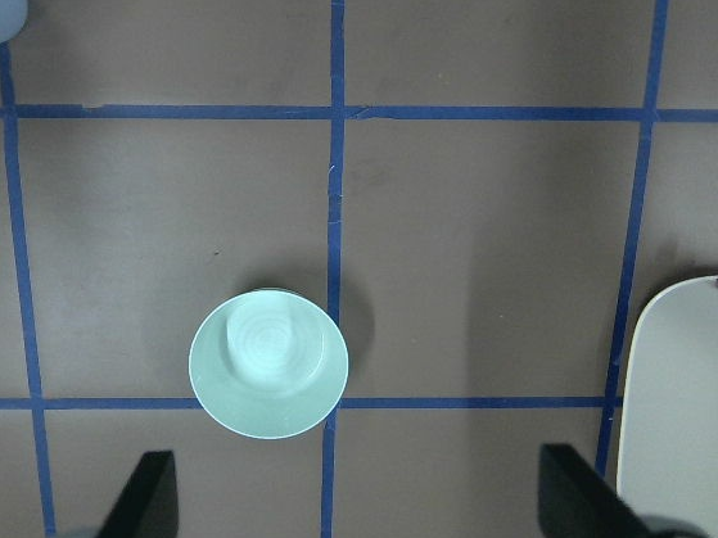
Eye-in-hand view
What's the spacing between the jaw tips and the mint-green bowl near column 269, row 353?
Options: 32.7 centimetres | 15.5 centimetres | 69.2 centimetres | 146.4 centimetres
32.7 centimetres
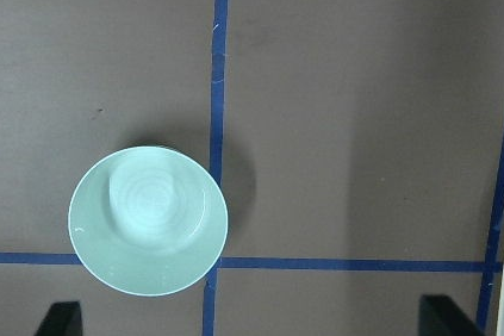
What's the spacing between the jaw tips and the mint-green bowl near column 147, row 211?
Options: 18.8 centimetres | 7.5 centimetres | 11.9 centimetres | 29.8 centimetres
29.8 centimetres
